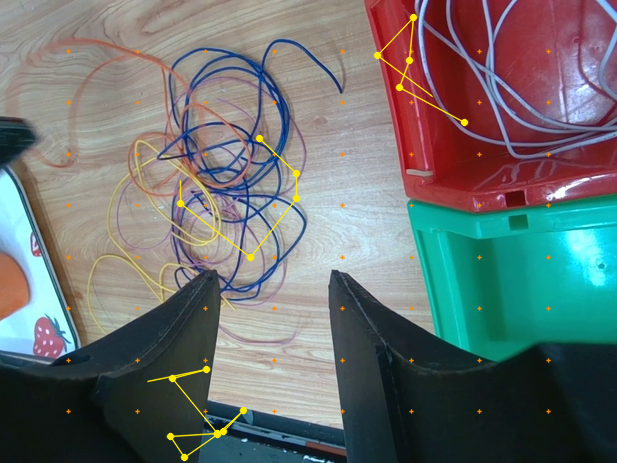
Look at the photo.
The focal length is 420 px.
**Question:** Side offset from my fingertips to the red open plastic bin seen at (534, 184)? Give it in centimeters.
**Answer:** 11 cm right

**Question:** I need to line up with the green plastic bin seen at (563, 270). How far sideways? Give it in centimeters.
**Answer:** 17 cm right

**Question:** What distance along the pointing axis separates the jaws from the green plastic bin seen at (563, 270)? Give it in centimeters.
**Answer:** Roughly 5 cm

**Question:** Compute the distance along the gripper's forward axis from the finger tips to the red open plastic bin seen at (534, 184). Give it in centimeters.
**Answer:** Roughly 4 cm

